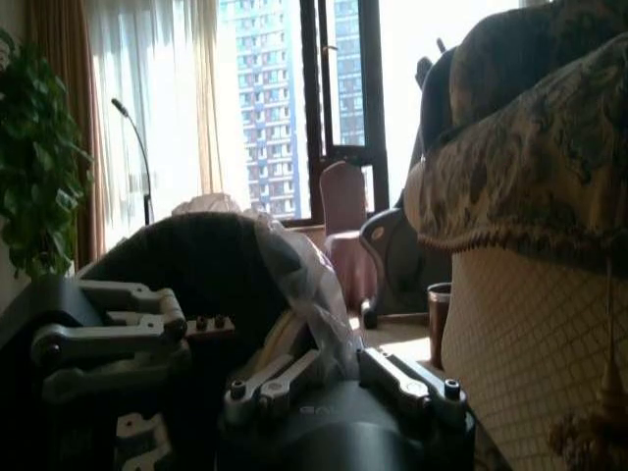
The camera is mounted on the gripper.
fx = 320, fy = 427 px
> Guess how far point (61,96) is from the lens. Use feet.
Around 7.9 ft
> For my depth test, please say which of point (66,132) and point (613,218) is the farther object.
Point (66,132)
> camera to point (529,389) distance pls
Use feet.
Around 2.2 ft
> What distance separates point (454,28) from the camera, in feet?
Around 9.6 ft
